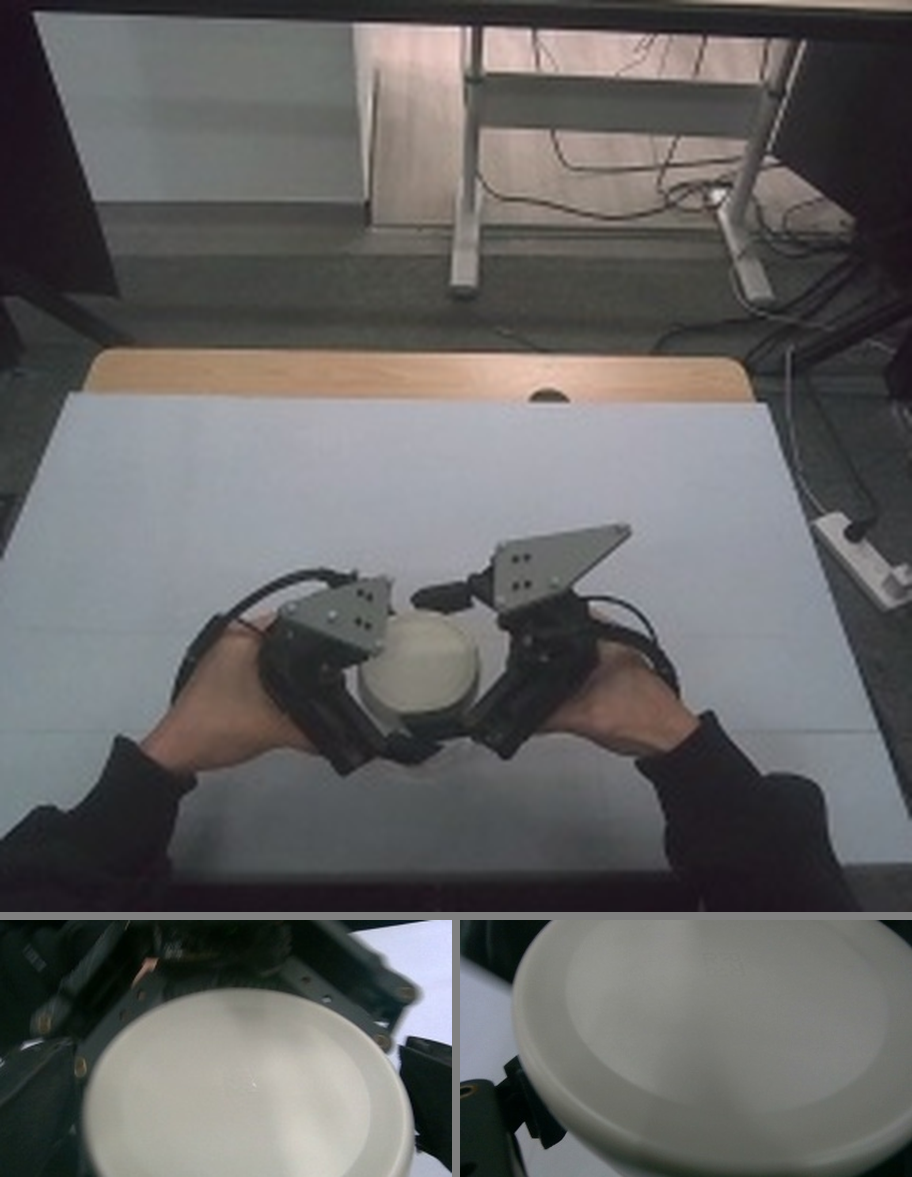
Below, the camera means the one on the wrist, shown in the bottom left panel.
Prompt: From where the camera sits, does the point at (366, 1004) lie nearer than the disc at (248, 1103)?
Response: no

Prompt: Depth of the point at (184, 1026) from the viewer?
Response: Depth: 8.6 cm.

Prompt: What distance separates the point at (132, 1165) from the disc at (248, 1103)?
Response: ~2.8 cm

